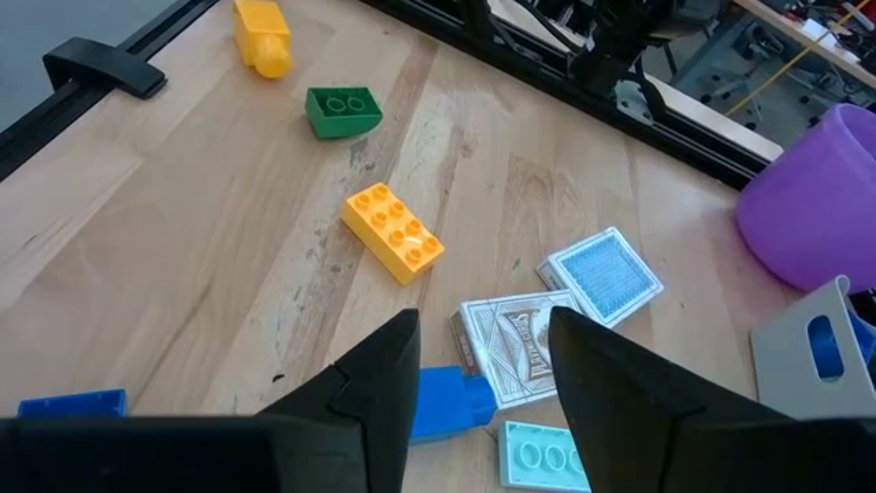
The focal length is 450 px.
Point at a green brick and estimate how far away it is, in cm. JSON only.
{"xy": [342, 111], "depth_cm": 31.8}
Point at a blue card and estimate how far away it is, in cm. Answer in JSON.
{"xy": [602, 277], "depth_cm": 33.1}
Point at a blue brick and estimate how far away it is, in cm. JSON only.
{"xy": [449, 401], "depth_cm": 21.9}
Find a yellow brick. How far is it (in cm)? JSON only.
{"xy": [393, 234], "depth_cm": 27.2}
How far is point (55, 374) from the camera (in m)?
0.189
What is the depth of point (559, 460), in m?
0.245
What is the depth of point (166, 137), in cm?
27.4
